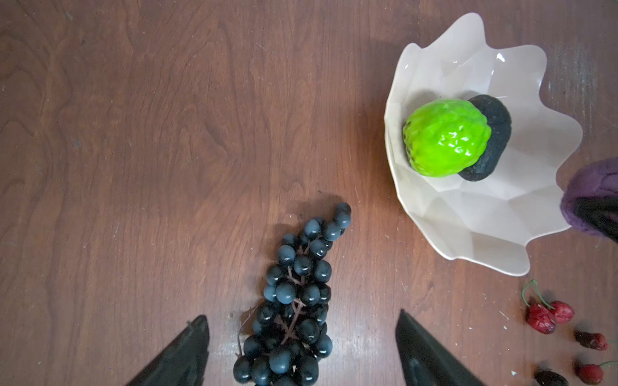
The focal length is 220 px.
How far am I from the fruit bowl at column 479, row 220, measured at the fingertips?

Close to 255 mm.

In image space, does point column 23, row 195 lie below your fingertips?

No.

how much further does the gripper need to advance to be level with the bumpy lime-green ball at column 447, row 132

About 160 mm.

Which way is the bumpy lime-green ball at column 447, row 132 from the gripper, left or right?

Right, that's it.

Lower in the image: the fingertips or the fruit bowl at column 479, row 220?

In the image, the fingertips appear lower than the fruit bowl at column 479, row 220.

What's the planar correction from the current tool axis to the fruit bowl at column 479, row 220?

The sideways and vertical offset from the gripper's axis to the fruit bowl at column 479, row 220 is 203 mm to the right and 44 mm down.

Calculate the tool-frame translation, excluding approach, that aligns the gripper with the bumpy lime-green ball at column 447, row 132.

It's 147 mm to the right and 47 mm up in the gripper's frame.

